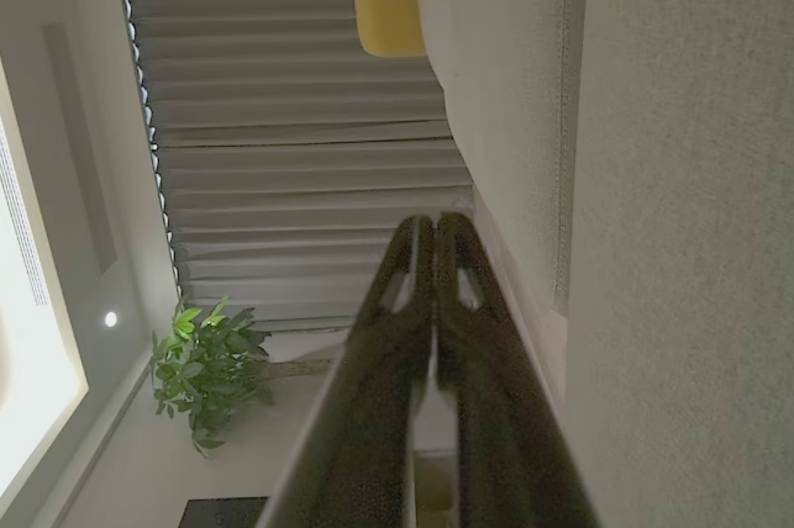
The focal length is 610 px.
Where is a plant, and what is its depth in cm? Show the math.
Pixel: (206, 362)
Edge pixels: (154, 383), (263, 369)
Span in the image = √((263 - 154)² + (383 - 369)²) = 110 px
Physical span ≈ 58.5 cm
Distance from the camera = focal length · physical span / span in the image = 610 · 58.5 / 110 = 324.4 cm
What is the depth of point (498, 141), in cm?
74.8
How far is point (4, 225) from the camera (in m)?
2.949
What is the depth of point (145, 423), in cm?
343.9
